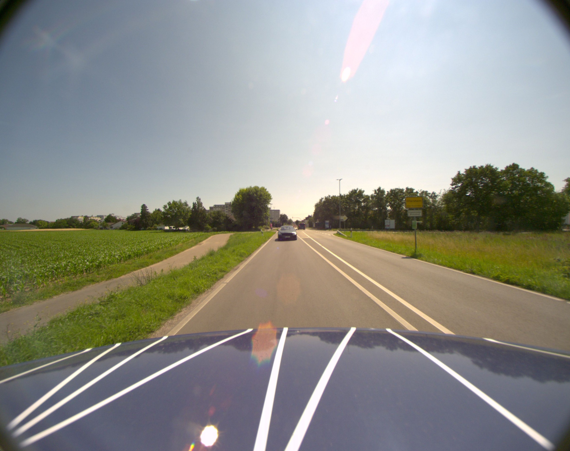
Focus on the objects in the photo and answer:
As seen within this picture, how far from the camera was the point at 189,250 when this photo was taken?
18068 millimetres

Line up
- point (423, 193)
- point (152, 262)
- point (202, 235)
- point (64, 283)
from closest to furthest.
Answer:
point (64, 283)
point (152, 262)
point (202, 235)
point (423, 193)

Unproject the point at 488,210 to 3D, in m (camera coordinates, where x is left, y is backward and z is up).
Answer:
(-43.10, -42.63, 3.67)

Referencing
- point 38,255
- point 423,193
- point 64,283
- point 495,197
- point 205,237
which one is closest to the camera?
point 64,283

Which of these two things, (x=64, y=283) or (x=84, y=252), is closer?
(x=64, y=283)

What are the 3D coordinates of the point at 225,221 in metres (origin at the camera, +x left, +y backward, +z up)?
(19.95, -66.09, 2.09)

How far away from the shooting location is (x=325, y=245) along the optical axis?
15.1m

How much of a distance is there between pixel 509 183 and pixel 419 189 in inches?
780

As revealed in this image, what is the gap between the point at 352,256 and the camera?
10.2 metres

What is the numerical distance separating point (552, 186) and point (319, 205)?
47.9 metres

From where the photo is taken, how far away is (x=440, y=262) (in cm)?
833

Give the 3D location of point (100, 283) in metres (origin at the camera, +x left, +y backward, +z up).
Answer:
(7.74, -8.35, -2.34)

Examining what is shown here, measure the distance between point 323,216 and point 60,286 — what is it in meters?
59.3

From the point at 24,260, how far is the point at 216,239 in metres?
17.3

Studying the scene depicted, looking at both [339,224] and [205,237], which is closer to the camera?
[205,237]

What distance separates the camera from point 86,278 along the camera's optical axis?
29.4ft

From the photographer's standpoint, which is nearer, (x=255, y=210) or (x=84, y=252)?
(x=84, y=252)

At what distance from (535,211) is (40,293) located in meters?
64.9

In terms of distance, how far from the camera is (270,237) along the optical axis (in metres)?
24.3

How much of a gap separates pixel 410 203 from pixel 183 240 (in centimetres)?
2424

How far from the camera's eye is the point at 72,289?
24.7 ft

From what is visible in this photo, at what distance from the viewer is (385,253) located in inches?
459

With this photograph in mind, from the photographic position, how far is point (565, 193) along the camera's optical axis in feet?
138
